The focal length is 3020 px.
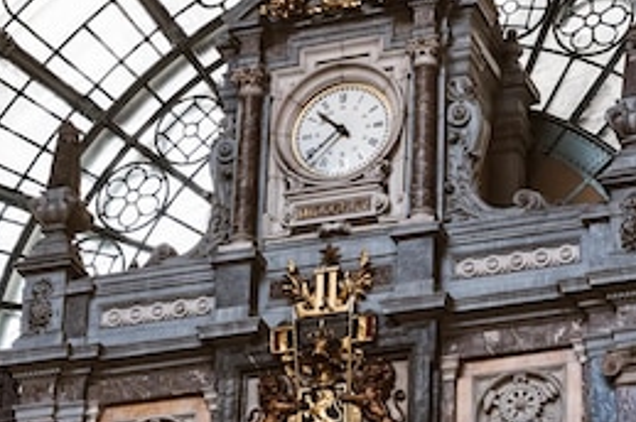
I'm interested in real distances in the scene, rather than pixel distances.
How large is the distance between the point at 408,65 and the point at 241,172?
2313 millimetres

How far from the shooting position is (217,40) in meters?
37.8

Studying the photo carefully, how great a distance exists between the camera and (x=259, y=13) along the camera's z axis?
118 feet

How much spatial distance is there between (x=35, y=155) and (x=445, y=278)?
872cm

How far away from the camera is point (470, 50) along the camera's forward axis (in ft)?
115

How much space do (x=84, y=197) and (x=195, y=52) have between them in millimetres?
2503

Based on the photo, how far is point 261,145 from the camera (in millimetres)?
35365

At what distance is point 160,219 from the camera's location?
129 feet

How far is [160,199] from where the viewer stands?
3948 cm

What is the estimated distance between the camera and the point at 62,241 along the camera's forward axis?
35728 mm

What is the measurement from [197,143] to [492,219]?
22.7 ft

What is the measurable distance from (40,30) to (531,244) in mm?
10209

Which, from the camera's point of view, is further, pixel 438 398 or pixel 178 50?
pixel 178 50

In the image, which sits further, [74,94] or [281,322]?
[74,94]

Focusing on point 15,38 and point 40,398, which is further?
point 15,38

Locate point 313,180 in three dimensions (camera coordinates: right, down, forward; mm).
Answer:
(-57, -355, 34955)

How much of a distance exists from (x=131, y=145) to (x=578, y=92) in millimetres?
6100

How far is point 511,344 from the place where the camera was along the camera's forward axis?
33.1m

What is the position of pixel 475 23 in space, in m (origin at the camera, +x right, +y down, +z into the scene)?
(1.84, -2.19, 35.31)

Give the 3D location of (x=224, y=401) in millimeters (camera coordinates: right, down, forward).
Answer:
(-1040, 2119, 33771)

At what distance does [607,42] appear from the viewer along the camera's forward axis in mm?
38352
